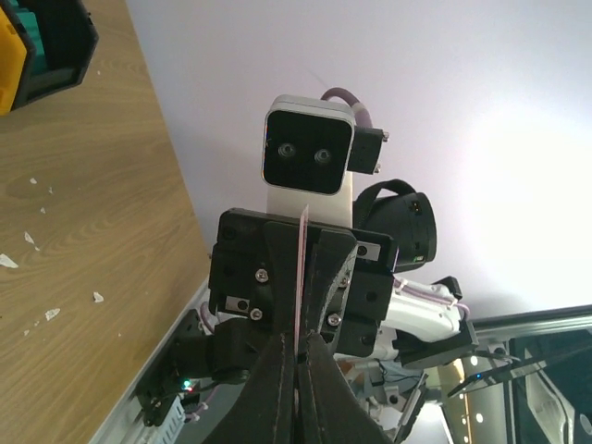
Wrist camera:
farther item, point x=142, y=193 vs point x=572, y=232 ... point x=572, y=232
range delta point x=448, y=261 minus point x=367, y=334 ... 0.595 m
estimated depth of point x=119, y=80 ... 0.564 m
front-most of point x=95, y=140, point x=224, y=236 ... point x=224, y=236
